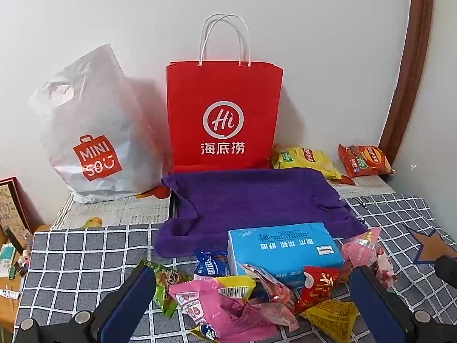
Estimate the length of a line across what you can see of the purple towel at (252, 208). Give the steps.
Real size ≈ 34.6 cm
Edges: (170, 215), (345, 201)
Size in the image = √((345 − 170)² + (215 − 201)²) = 176 px
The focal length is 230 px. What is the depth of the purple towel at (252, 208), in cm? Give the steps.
Distance from the camera = focal length × real size / size in the image = 230 × 34.6 / 176 = 45.2 cm
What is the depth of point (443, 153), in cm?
50.3
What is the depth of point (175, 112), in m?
0.420
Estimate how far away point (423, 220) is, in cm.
48.3
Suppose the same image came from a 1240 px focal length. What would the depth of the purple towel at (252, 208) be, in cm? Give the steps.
Distance from the camera = focal length × real size / size in the image = 1240 × 34.6 / 176 = 243.8 cm
